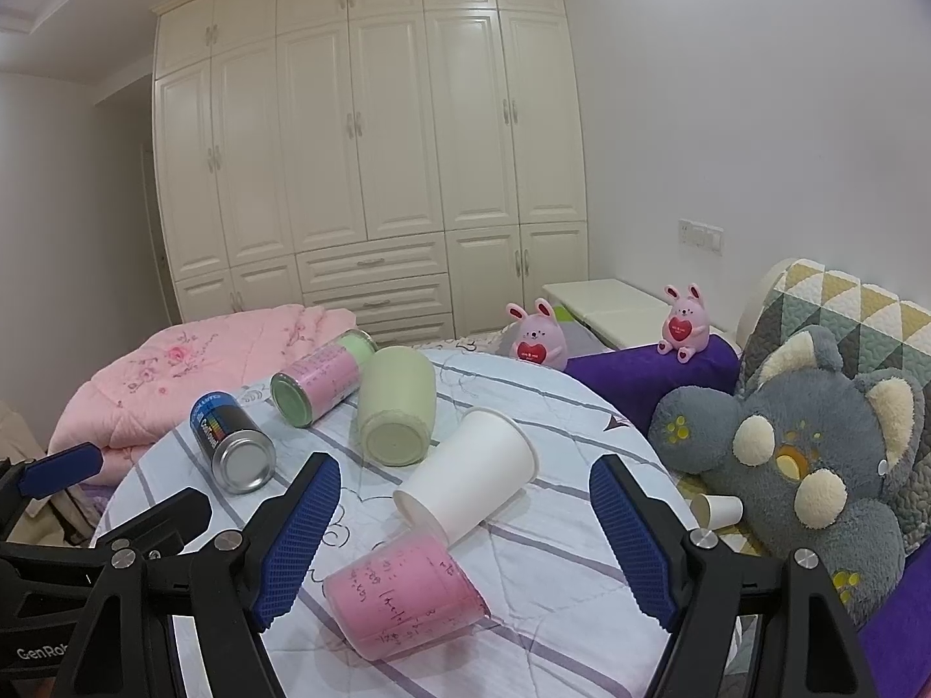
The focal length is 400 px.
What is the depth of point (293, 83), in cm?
156.2
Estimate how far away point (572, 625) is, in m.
0.184
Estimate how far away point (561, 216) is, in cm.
204.0
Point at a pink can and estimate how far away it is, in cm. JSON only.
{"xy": [407, 592], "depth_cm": 16.7}
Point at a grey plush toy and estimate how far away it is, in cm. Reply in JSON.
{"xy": [782, 463], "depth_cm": 48.6}
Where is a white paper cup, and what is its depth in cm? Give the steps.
Position in the image: (486, 460)
Edges: (435, 447), (497, 508)
Span in pixels = sqrt((497 - 435)^2 + (508 - 447)^2) = 87 px
Real span: about 5.9 cm
Depth = focal length * real span / span in pixels = 400 * 5.9 / 87 = 27.1 cm
